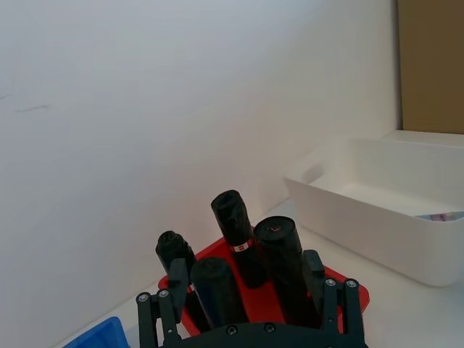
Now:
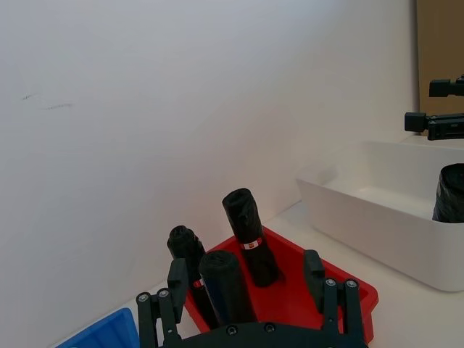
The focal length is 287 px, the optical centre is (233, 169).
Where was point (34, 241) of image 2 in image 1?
[13, 252]
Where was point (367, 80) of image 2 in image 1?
[352, 76]
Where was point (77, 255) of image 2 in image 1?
[60, 264]
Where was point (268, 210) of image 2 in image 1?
[256, 209]
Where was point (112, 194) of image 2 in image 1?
[95, 199]
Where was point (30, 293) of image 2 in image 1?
[10, 307]
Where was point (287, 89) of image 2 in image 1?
[273, 86]
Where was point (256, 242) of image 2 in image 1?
[246, 244]
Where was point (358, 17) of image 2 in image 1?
[342, 12]
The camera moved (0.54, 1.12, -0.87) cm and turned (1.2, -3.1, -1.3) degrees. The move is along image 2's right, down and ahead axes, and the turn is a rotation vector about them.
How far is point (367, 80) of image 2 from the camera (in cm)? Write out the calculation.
Same point in image 1: (352, 76)
Lens distortion: small
With the camera's turn undone = (352, 76) rotated by (-1.2, 3.1, 1.3) degrees = (372, 83)
Shift in x = 372 − 367 = 5 px, too small to triangulate
Depth ≈ 71.9 cm
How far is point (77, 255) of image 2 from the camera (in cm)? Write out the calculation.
Same point in image 1: (60, 264)
Lens distortion: small
With the camera's turn undone = (60, 264) rotated by (-1.2, 3.1, 1.3) degrees = (77, 264)
Shift in y = 264 − 255 = 9 px, too small to triangulate
Depth ≈ 45.8 cm
